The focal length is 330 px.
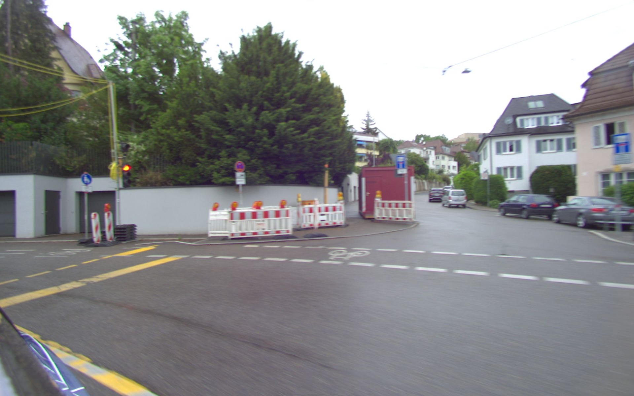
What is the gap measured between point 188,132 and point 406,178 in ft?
39.6

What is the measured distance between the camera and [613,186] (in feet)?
60.0

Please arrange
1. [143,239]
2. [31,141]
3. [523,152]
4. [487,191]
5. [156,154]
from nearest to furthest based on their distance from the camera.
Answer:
1. [143,239]
2. [156,154]
3. [31,141]
4. [487,191]
5. [523,152]

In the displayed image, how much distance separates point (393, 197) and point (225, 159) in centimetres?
1021

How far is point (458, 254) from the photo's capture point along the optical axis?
750cm

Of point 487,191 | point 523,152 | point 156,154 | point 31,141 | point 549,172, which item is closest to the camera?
point 156,154

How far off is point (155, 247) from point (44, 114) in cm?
1236

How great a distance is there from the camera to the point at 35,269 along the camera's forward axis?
7501 millimetres

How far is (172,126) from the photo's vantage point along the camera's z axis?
558 inches

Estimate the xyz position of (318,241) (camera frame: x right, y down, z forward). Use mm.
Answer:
(221, 1442, 11047)

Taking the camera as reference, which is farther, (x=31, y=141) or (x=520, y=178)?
(x=520, y=178)

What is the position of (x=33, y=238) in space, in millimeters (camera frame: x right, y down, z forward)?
(-12343, 1789, 14590)

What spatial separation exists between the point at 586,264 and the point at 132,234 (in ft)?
45.3

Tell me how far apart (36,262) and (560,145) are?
146 ft

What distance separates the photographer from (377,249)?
8.68 meters

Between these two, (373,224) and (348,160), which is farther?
(348,160)

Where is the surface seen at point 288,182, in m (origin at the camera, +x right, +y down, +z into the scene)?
(-1.08, -0.64, 15.09)

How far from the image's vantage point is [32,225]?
14634mm

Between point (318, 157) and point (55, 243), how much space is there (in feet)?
37.3

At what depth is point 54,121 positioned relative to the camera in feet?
58.0

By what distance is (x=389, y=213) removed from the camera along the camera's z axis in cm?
1919

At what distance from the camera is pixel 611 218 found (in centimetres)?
1305

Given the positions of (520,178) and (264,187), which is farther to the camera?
(520,178)
